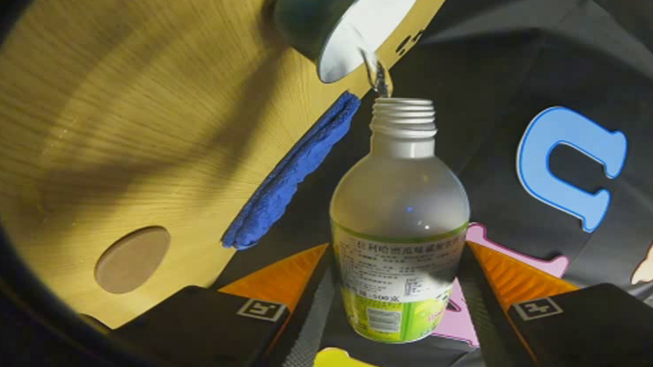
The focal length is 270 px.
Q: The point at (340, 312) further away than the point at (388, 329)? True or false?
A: true
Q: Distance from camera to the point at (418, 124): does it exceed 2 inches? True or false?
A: true
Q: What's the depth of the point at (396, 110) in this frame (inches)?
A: 4.0 inches
